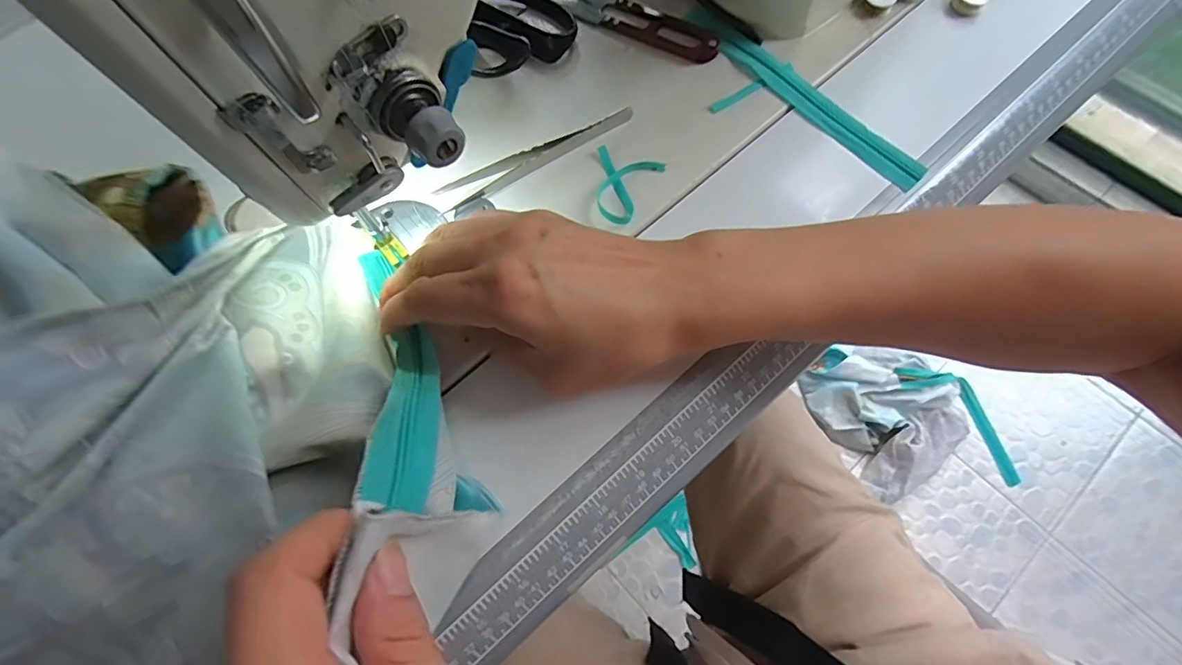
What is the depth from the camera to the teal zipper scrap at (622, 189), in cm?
30.1
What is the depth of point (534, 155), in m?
0.31
